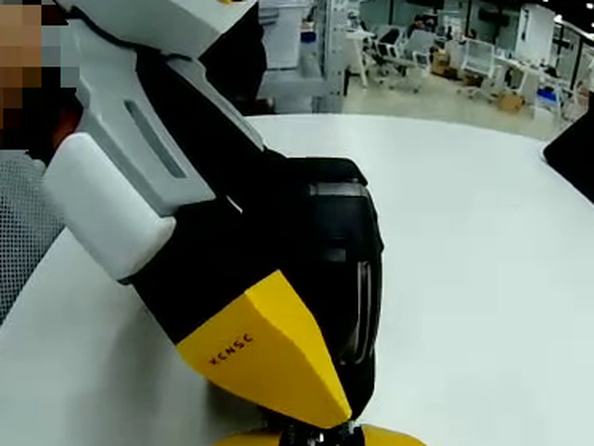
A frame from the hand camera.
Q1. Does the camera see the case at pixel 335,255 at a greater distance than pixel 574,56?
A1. no

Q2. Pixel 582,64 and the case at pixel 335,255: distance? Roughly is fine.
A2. 5995 mm

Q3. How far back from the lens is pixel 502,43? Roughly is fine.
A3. 4231 mm

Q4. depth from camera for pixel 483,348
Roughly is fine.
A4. 151 mm

